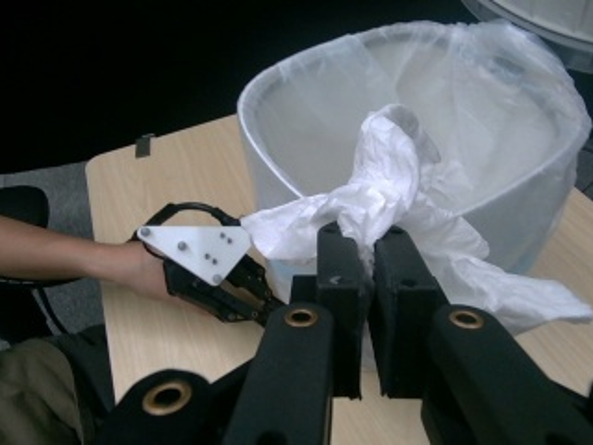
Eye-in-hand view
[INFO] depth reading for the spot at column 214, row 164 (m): 0.593
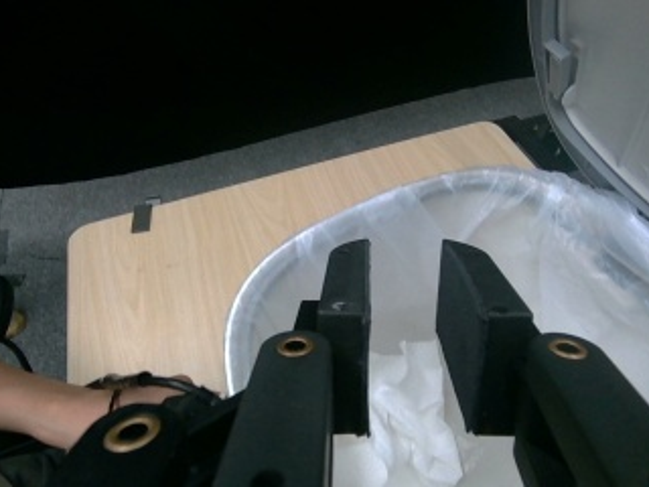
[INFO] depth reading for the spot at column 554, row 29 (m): 0.189
